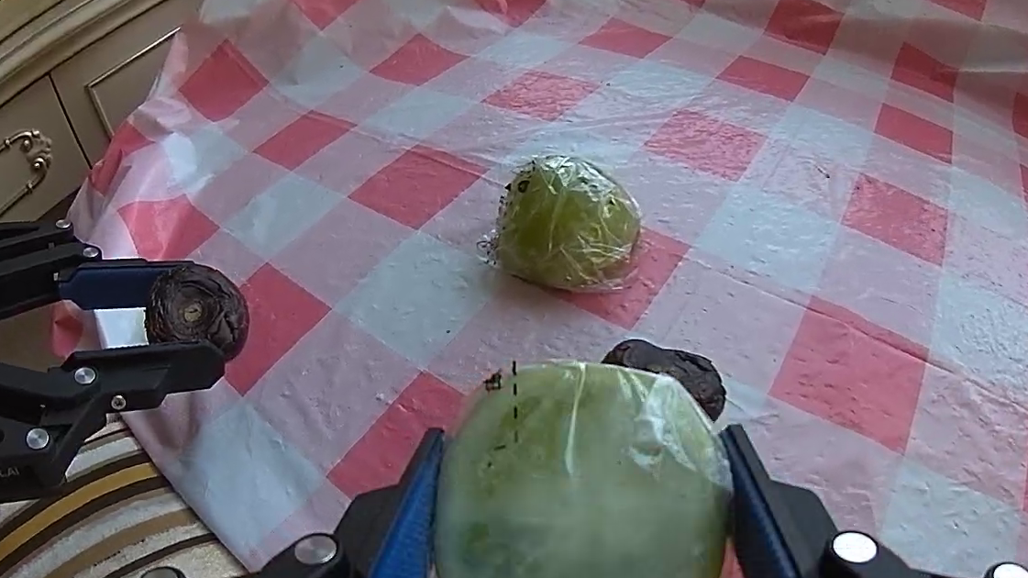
Rotate this image 180 degrees: would the green fruit at (567, 220) then appear lower than the dark wrinkled fruit at (658, 356)? Answer in JSON. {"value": "yes"}
If this photo were turned upside down, which would then appear lower in it: the green fruit at (567, 220) or the dark wrinkled fruit at (658, 356)? Answer in JSON. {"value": "the green fruit"}
